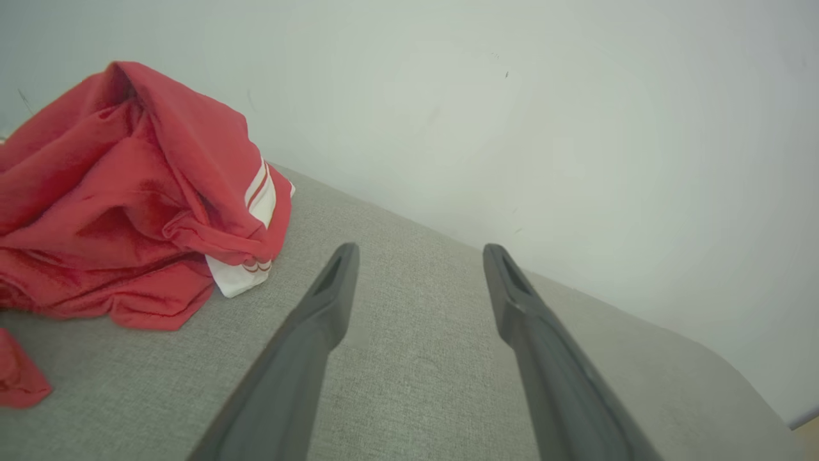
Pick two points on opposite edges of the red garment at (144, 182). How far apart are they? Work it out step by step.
True size ≈ 15.2 cm
Opposite edges: (134, 327), (152, 70)
Size in pixels = √((152 - 134)² + (327 - 70)²) = 258 px
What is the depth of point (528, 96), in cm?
53.3
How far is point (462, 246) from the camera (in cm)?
46.6
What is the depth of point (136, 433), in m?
0.15
